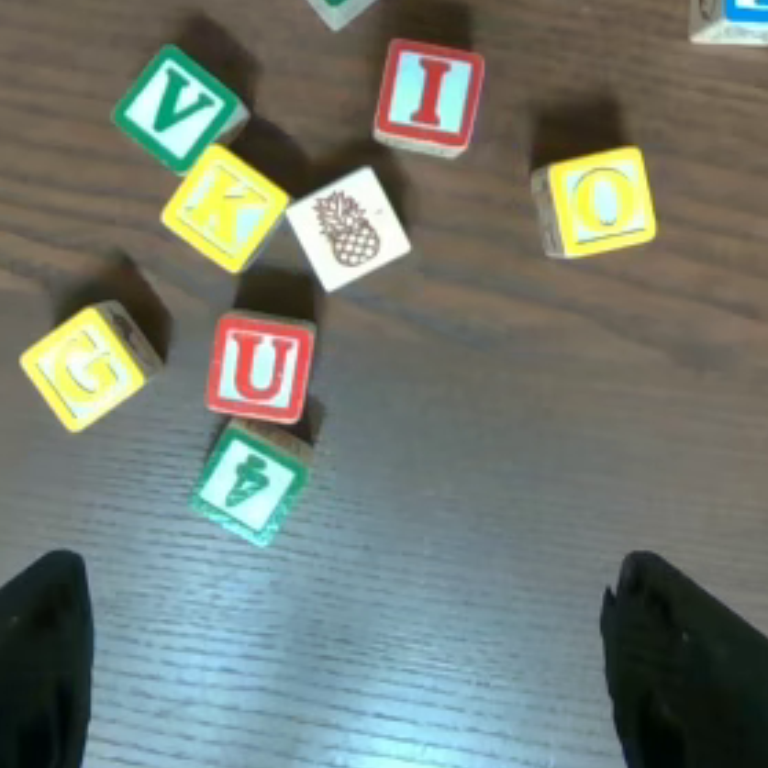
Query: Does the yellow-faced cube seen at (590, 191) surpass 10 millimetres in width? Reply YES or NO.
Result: YES
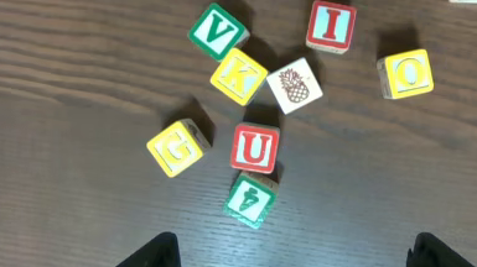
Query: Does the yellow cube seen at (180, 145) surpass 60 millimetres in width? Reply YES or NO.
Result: NO
